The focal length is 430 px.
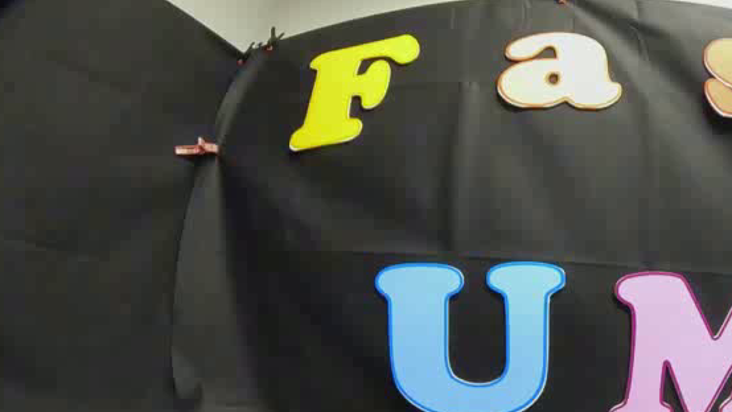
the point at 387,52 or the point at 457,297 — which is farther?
the point at 387,52

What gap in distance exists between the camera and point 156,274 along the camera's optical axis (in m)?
0.862

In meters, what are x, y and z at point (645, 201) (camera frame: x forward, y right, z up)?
(0.604, 0.460, 0.033)

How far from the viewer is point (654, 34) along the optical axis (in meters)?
0.721

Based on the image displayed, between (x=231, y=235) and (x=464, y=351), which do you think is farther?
(x=231, y=235)

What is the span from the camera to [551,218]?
65.8cm

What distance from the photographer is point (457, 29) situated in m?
0.939

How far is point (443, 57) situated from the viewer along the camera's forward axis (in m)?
0.912

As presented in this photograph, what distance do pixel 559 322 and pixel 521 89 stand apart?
52.2cm

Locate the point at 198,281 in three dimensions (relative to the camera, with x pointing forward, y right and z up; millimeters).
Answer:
(903, -388, -162)

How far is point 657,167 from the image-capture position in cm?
61.5

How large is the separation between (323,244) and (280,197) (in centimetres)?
18.1

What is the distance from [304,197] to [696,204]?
0.763 m

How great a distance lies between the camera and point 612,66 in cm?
73.1

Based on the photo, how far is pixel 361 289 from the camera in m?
0.778

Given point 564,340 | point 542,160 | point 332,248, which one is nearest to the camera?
point 564,340

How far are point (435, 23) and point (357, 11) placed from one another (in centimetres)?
34.8

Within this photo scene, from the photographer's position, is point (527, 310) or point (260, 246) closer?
point (527, 310)

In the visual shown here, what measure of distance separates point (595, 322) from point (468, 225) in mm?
288

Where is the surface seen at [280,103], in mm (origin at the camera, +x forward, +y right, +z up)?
(1072, -235, 307)

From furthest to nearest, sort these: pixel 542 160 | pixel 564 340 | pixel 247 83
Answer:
1. pixel 247 83
2. pixel 542 160
3. pixel 564 340

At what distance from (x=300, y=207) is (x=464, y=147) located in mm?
362

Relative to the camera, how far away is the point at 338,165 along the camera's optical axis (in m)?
0.901
